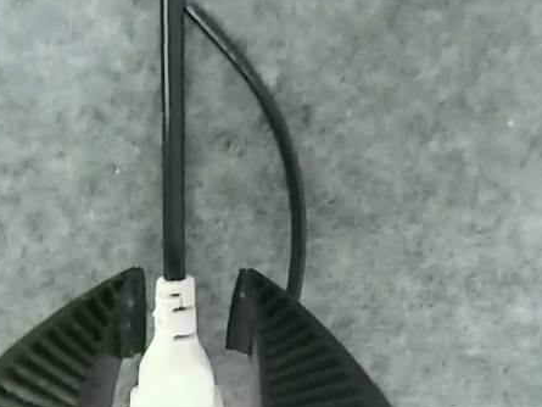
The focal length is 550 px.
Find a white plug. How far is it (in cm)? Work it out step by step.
Position in the image: (174, 397)
Endpoints: (139, 371), (212, 371)
Span in pixels = 212 - 139 = 73 px
Actual span ≈ 1.8 cm
Distance = focal length · actual span / span in pixels = 550 · 1.8 / 73 = 13.6 cm
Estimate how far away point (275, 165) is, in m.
0.137
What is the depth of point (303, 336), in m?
0.105
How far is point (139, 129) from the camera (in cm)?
13.1
